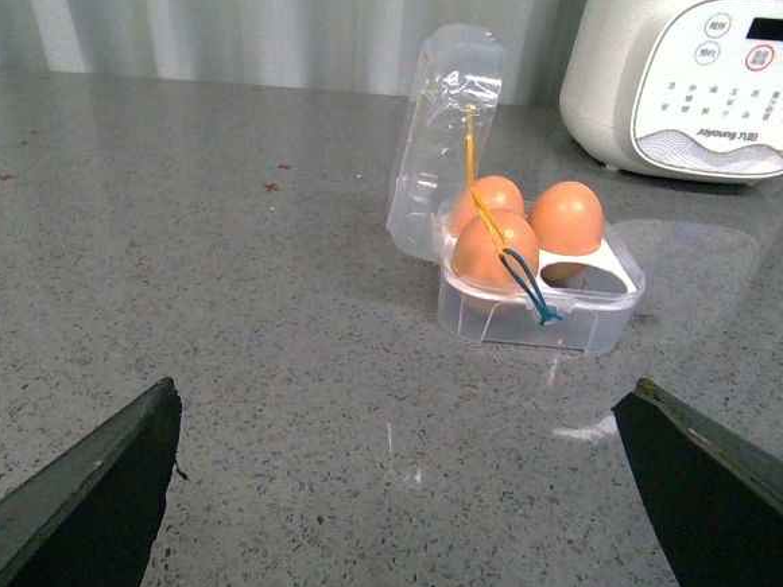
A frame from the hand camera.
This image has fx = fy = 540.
Question: Would you say the appliance near (673, 85) is left or right of the gripper? Tell me briefly.
Answer: right

Question: By how much should the gripper move forward to bring its tips level with the appliance near (673, 85)? Tell me briefly.
Answer: Something like 36.3 centimeters.

Question: The gripper tips — how far from the egg near (500, 193)? Tell me briefly.
Answer: Estimated at 21.3 centimeters.

